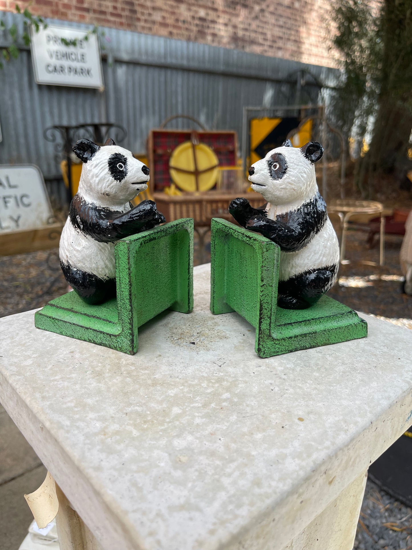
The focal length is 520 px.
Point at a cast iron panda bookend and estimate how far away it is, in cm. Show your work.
Position in the image: (281, 259)
Endpoints: (271, 151), (291, 350)
Apparent size = √((291 - 271)² + (350 - 151)²) = 200 px
Actual size ≈ 13.3 cm
Distance = focal length · actual size / apparent size = 520 · 13.3 / 200 = 34.6 cm
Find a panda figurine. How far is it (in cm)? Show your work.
Position in the image: (293, 222)
Endpoints: (277, 148), (311, 304)
Apparent size = √((311 - 277)² + (304 - 148)²) = 160 px
Actual size ≈ 10.5 cm
Distance = focal length · actual size / apparent size = 520 · 10.5 / 160 = 34.1 cm
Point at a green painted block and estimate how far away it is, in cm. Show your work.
Position in the image: (135, 289)
Endpoints: (65, 335), (193, 244)
Apparent size = √((193 - 65)² + (335 - 244)²) = 157 px
Actual size ≈ 10.8 cm
Distance = focal length · actual size / apparent size = 520 · 10.8 / 157 = 35.8 cm
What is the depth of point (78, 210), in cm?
34.6
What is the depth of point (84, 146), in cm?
33.6
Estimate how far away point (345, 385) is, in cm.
30.9
